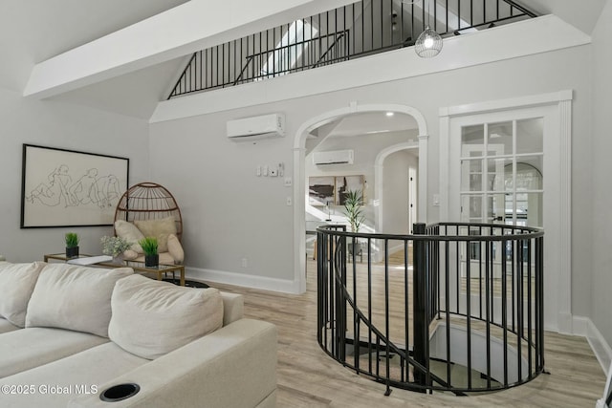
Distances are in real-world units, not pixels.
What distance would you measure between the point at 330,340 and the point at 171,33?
2868 millimetres

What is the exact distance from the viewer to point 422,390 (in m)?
2.25

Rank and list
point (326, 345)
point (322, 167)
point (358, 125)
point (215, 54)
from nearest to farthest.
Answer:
point (326, 345), point (215, 54), point (358, 125), point (322, 167)

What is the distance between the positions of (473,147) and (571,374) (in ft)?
6.60

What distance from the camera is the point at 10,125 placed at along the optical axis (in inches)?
165

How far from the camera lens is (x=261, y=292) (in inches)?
173

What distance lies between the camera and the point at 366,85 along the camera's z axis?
3.89 metres

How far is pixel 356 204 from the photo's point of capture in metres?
7.36

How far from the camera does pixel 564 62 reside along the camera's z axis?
299 cm

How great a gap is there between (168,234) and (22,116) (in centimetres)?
222

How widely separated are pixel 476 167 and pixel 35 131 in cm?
512

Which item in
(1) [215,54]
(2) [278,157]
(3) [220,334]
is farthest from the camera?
(1) [215,54]

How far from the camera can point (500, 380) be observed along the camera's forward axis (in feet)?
9.67

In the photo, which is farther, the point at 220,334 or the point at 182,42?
the point at 182,42

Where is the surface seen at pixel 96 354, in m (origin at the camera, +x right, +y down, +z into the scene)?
(-1.01, 0.73, 1.72)

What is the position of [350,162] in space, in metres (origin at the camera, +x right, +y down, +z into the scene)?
(0.95, -0.88, 7.59)

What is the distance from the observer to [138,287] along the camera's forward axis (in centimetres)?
190

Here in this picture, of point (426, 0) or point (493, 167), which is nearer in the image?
point (493, 167)

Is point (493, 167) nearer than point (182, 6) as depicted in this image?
No

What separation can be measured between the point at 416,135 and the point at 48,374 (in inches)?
267

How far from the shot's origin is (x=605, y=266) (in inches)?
98.3

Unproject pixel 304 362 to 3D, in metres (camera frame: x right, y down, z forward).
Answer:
(-0.01, 1.11, 2.48)

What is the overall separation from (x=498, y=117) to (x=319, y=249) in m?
2.14
